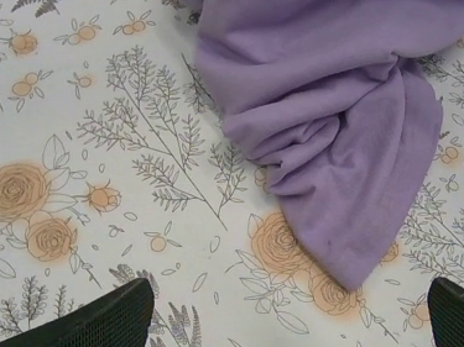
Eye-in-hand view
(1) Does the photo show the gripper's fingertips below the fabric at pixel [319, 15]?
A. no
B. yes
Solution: B. yes
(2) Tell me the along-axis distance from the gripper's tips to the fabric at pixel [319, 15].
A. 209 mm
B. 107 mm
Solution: A. 209 mm
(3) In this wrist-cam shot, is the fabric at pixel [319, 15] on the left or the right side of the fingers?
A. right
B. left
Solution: A. right
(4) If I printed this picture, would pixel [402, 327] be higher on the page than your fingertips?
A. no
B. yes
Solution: A. no
